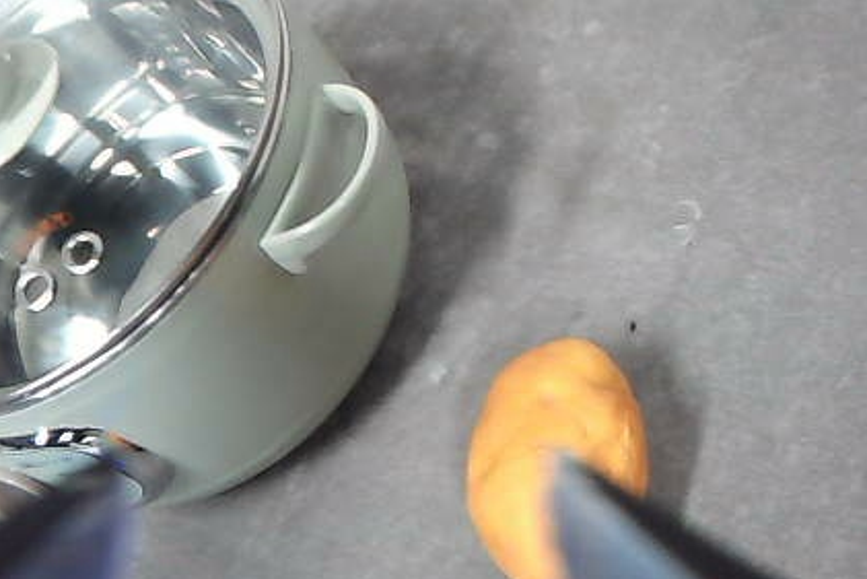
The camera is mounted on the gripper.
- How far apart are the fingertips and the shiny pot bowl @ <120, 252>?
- 39.0cm
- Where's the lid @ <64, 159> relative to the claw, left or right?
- left
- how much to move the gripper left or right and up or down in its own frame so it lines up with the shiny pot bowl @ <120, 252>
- 11.8cm to the left, then 8.9cm down
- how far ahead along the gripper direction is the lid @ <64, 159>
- 35.9cm
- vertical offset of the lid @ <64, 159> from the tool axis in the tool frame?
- 3.8cm down
